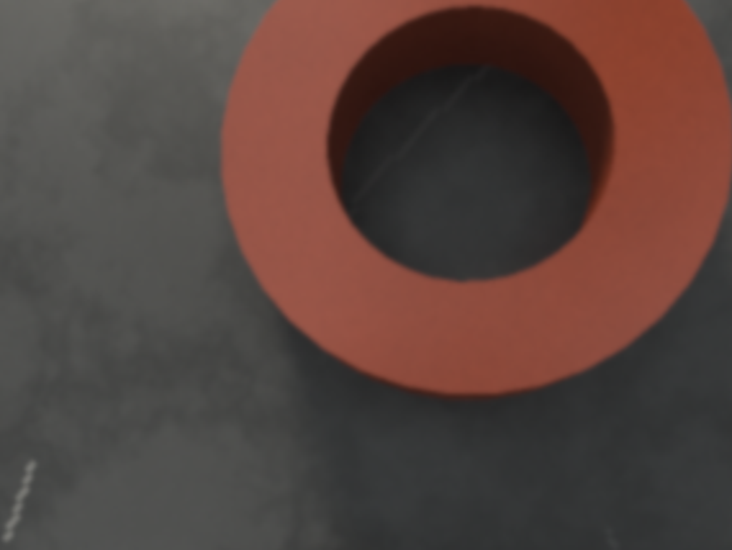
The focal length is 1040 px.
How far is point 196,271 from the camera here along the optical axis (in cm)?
13.9

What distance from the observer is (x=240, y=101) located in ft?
0.40

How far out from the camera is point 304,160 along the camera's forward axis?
12.0 centimetres

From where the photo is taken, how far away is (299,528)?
0.13m

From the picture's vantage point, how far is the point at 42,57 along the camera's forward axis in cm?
14.5

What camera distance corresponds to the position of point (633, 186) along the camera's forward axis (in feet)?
0.39

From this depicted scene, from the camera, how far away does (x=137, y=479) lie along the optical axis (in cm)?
13.5

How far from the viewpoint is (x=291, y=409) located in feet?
0.44

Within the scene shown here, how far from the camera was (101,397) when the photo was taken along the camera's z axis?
0.14 m
